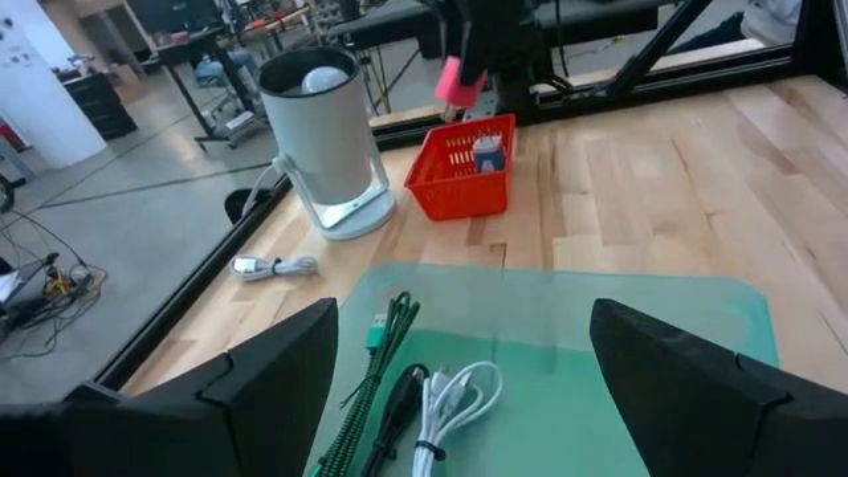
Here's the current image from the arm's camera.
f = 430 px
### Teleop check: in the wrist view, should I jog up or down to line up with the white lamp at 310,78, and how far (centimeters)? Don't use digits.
Six centimetres up

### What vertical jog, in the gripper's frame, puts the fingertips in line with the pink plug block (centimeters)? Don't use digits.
Five centimetres up

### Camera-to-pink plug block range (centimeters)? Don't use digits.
Thirty-nine centimetres

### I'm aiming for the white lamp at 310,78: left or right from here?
Left

